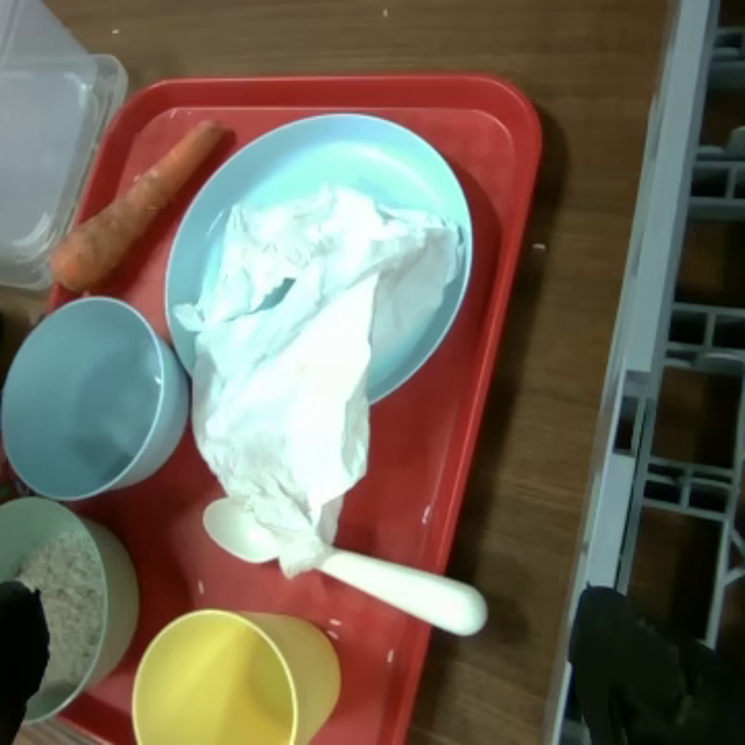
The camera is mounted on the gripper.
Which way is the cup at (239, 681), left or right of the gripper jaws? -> left
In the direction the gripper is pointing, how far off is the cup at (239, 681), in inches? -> 6.6
